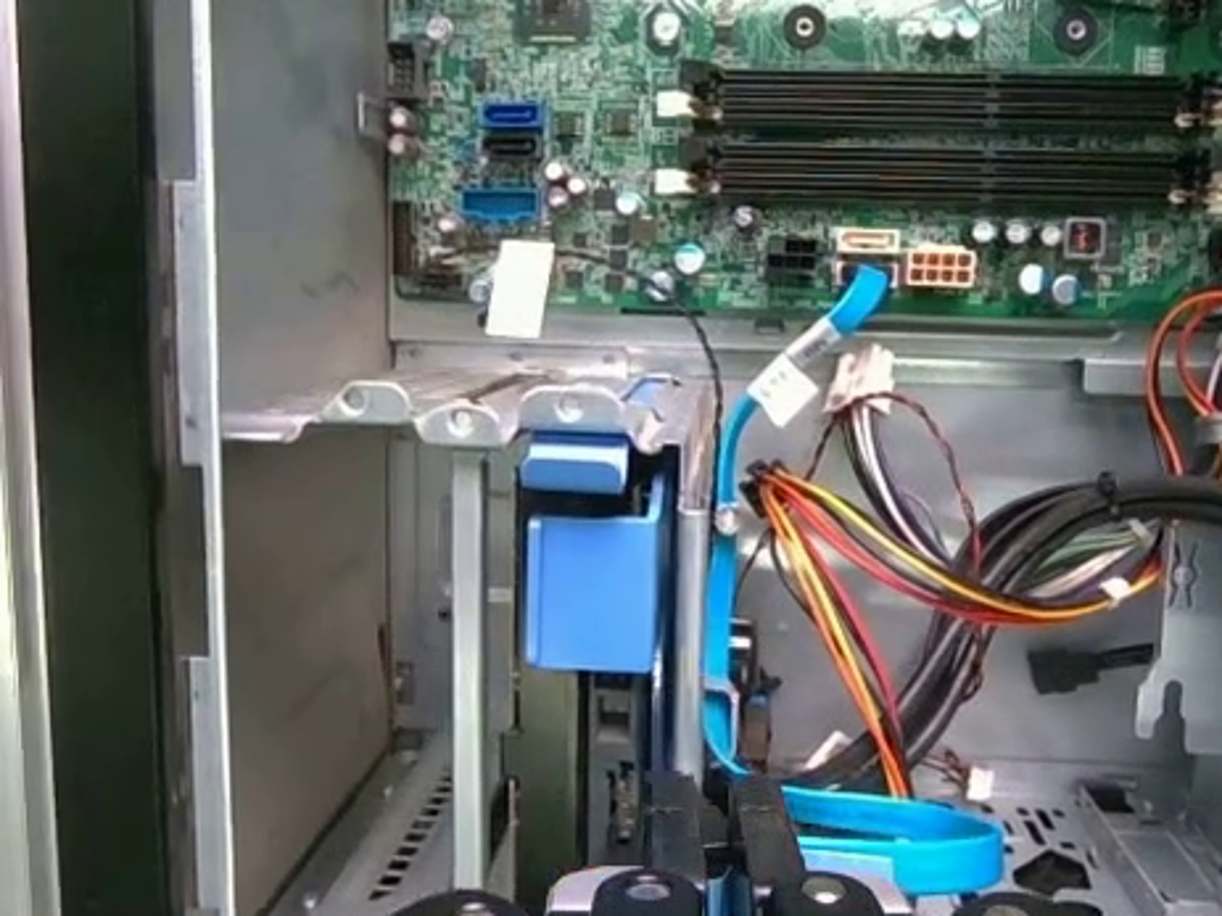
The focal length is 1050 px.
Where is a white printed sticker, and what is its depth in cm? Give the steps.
Position in the image: (526, 257)
Endpoints: (514, 335), (525, 241)
Size in the image = √((525 − 514)² + (335 − 241)²) = 95 px
Real size ≈ 2.4 cm
Distance from the camera = focal length × real size / size in the image = 1050 × 2.4 / 95 = 26.5 cm
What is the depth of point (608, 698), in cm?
18.1
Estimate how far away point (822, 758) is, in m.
0.264
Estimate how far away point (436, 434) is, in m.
0.172
